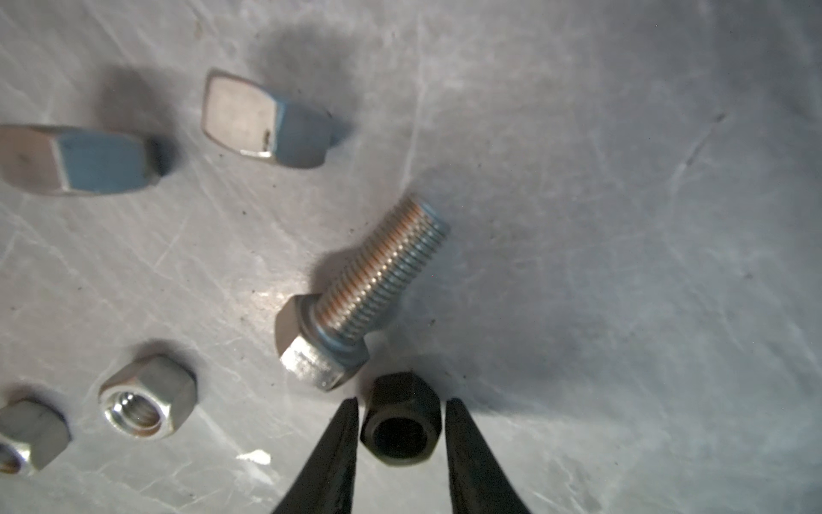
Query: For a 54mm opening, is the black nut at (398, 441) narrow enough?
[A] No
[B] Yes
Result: B
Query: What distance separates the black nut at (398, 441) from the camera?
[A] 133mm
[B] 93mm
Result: B
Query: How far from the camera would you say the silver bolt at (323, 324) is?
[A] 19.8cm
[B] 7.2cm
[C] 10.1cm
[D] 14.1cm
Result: B
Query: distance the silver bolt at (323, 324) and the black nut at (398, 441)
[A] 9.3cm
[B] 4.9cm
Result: B
